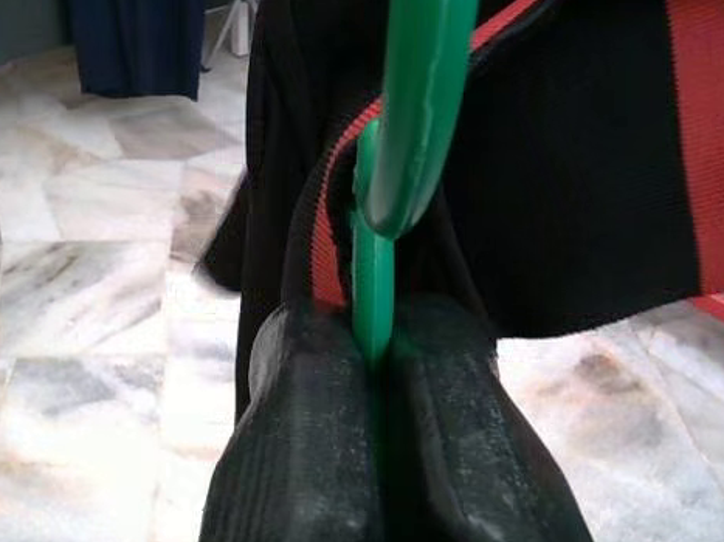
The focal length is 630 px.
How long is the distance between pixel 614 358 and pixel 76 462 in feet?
3.25

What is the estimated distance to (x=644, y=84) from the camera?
12.2cm

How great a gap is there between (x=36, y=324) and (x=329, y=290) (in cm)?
117.5

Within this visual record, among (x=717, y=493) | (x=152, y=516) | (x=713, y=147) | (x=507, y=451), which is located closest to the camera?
(x=507, y=451)

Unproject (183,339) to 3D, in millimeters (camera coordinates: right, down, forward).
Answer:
(-324, 126, 1118)

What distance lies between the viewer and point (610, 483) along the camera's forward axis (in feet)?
3.41

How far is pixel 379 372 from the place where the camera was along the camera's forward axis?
75 mm

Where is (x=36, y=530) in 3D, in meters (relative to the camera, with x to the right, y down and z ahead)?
(-0.462, 0.370, 0.845)

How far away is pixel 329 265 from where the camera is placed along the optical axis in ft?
0.30

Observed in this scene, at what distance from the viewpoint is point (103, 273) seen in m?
1.21

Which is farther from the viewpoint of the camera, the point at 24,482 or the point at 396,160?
the point at 24,482

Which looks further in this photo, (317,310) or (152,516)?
(152,516)

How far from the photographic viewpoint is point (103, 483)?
90.5 cm

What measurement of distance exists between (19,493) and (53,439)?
0.09 meters

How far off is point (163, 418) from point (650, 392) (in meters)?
0.89

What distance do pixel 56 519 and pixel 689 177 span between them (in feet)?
3.17

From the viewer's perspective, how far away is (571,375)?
3.920 feet

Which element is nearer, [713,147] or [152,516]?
[713,147]

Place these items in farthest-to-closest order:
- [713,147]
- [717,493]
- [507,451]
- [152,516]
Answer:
[717,493] → [152,516] → [713,147] → [507,451]

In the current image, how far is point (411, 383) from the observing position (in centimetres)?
6.7

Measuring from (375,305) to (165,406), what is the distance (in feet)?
3.34

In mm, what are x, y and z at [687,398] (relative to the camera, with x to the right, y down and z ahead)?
(608, 240, 1189)

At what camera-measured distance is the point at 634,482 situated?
3.436 feet
